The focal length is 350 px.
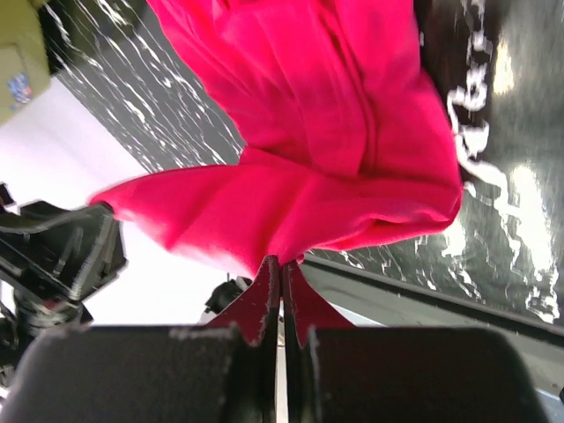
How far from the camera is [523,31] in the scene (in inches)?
5.89

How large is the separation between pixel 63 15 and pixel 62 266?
33.5 cm

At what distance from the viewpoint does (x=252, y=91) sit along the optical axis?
27.6cm

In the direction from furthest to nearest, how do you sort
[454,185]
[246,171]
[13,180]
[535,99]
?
[13,180]
[246,171]
[454,185]
[535,99]

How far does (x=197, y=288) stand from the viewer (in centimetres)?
96.1

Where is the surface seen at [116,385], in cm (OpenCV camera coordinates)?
(-1.5, 1.5, 3.1)

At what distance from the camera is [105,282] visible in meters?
0.300

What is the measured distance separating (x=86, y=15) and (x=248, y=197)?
13.22 inches

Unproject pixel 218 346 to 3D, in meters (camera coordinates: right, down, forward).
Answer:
(-0.008, 0.015, 0.040)

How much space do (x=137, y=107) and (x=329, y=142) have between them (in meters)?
0.378

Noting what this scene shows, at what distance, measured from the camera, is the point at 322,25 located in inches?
7.67

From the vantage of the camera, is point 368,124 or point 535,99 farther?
point 368,124

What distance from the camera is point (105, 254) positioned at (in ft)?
0.904

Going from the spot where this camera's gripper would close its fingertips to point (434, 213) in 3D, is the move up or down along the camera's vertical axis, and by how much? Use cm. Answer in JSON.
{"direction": "up", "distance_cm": 2.0}

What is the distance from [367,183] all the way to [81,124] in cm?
70.7

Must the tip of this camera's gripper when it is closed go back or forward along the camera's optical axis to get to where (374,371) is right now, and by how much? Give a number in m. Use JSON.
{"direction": "back", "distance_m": 0.116}

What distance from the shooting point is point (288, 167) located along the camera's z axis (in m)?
0.279

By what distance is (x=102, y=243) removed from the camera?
26.4 centimetres

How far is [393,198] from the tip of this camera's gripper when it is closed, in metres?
0.112

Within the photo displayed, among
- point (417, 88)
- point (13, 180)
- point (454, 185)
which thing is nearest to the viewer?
point (417, 88)

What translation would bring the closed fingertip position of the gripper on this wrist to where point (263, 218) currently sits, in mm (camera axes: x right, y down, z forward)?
(-12, -17, 59)

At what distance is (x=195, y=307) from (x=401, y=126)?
87.8 centimetres

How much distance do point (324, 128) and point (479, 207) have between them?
124 millimetres

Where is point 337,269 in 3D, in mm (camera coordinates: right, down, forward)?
(77, 81, 517)

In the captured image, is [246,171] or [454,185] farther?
[246,171]

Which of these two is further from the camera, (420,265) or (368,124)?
(420,265)

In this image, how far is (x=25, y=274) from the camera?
28.0 centimetres
